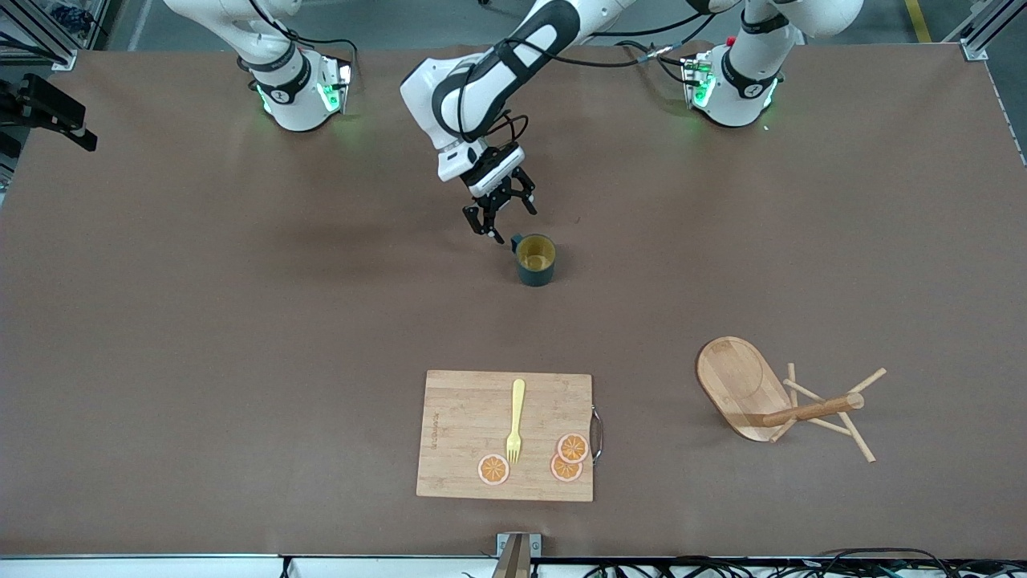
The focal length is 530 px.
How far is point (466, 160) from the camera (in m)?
0.896
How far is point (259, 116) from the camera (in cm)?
130.1
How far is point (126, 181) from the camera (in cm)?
124.8
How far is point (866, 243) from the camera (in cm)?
116.3
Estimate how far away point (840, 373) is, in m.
1.059
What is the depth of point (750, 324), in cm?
110.0
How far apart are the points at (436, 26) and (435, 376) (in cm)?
198.6
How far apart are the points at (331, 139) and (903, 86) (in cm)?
142.0
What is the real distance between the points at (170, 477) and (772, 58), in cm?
146.0
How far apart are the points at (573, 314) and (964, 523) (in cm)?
79.8
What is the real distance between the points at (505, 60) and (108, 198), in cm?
105.4
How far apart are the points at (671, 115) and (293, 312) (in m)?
0.997
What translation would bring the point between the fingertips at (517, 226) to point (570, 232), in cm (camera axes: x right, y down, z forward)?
12.1, -0.1, 11.6
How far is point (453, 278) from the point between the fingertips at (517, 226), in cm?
19.0
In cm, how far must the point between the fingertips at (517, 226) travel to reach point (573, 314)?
22.0
